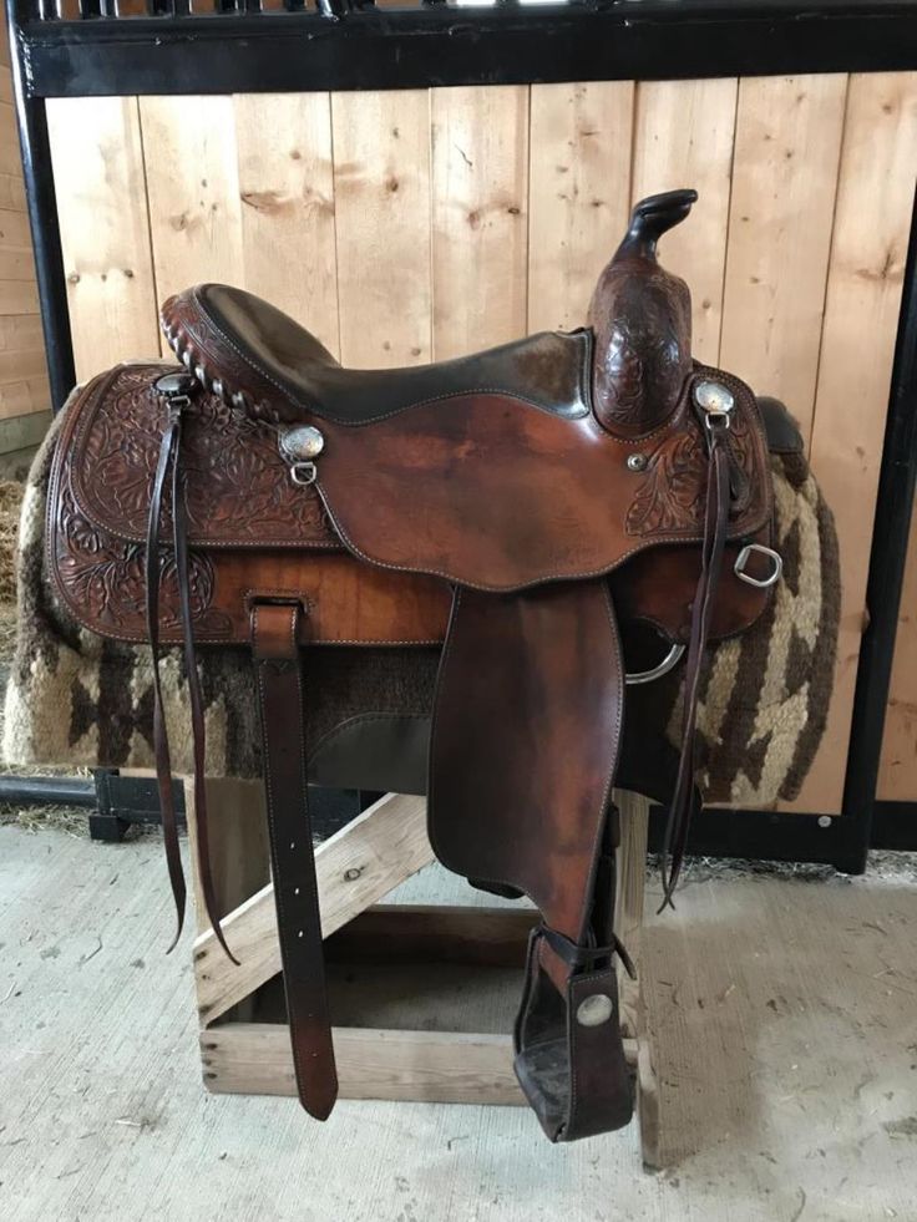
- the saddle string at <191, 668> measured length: 52.0 centimetres
